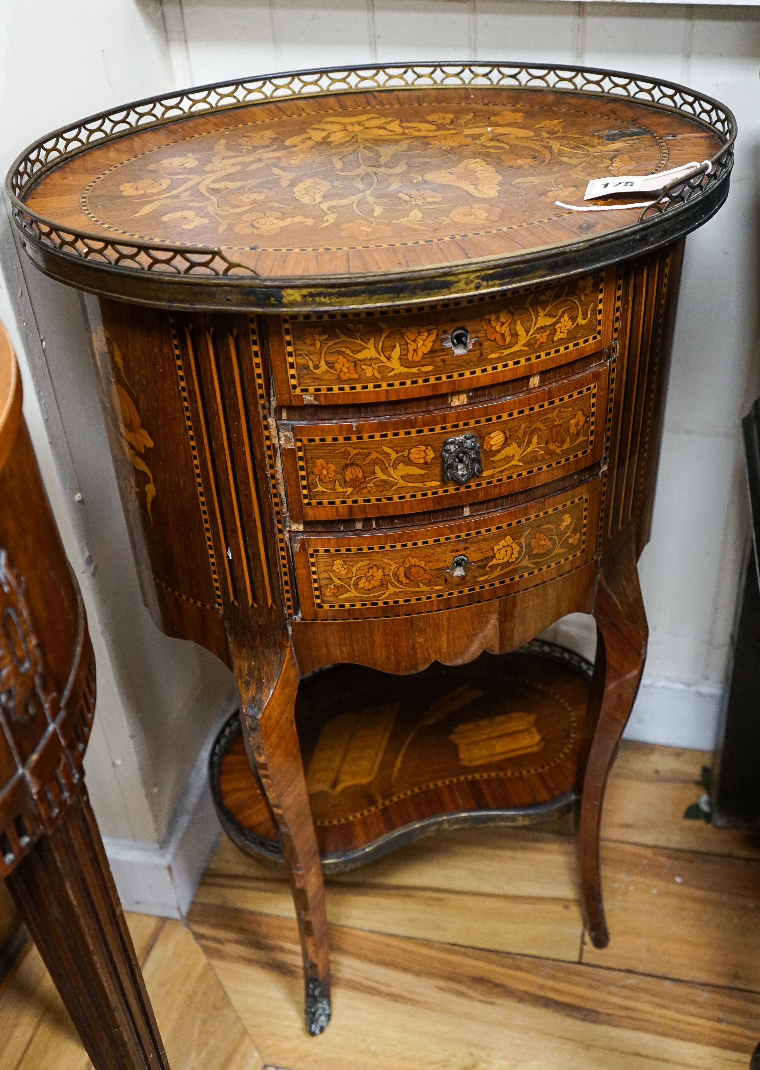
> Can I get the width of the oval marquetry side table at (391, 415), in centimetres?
Maybe 38.8cm.
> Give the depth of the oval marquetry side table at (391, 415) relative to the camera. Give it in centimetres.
It's roughly 100.7cm from the lens.
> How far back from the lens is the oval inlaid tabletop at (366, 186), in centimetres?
The depth is 108.9cm.
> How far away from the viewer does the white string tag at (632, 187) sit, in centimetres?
The camera is 100.9cm from the white string tag at (632, 187).
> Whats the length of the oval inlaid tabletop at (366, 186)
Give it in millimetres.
Approximately 513mm.
